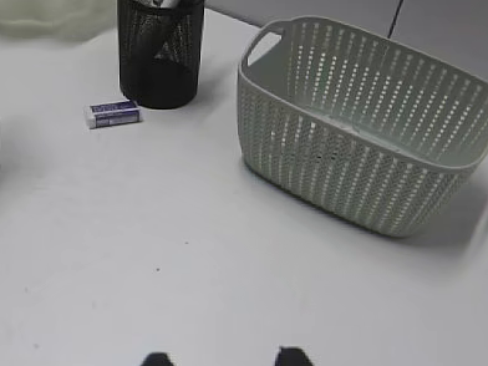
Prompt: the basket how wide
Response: 19.2 cm.

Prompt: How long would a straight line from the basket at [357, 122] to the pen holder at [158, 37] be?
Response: 20.4 cm.

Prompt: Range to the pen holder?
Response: 53.1 cm.

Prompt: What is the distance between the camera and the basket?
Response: 59.4 cm.

